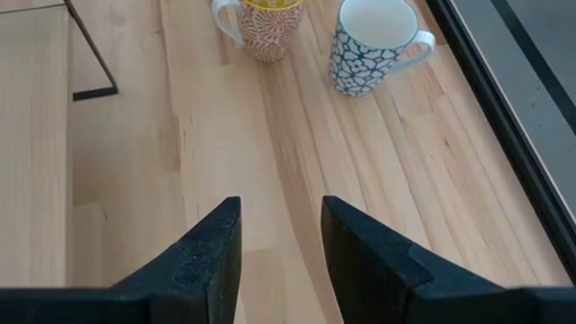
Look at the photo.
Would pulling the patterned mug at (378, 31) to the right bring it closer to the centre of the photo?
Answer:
no
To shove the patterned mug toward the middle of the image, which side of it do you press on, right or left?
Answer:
right
